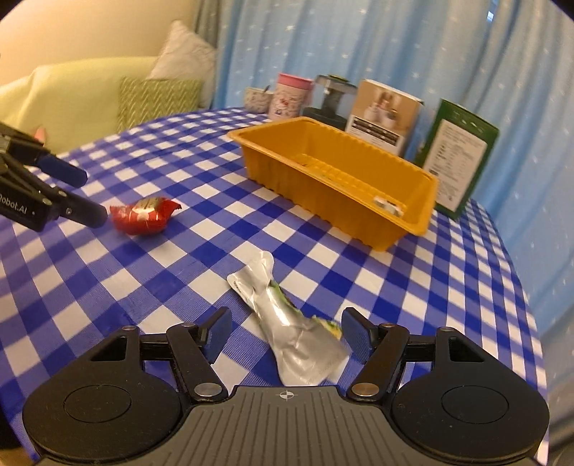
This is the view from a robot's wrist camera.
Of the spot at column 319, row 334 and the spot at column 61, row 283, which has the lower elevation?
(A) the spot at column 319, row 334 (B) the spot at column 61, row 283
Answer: (B)
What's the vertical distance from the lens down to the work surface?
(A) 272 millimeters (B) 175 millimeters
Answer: (B)
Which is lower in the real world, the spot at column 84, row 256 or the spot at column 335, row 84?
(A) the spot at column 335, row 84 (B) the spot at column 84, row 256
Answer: (B)
